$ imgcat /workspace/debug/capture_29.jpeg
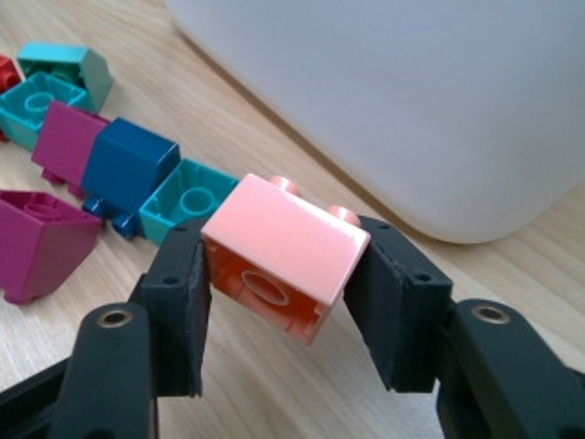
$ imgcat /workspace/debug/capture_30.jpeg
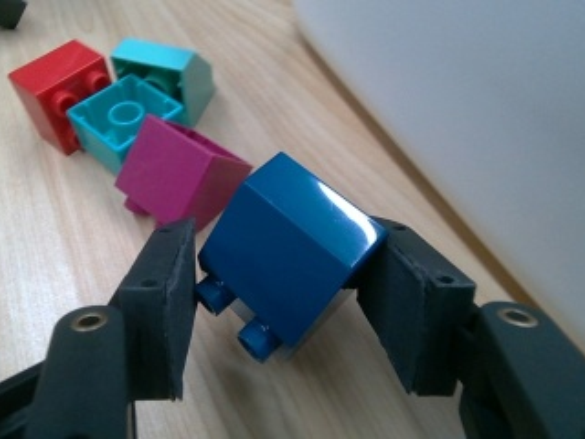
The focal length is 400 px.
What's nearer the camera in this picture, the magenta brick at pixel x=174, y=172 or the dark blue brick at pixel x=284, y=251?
The dark blue brick.
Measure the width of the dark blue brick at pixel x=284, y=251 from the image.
About 0.031 metres.
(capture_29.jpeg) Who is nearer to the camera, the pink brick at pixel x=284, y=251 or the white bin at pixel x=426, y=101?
The pink brick.
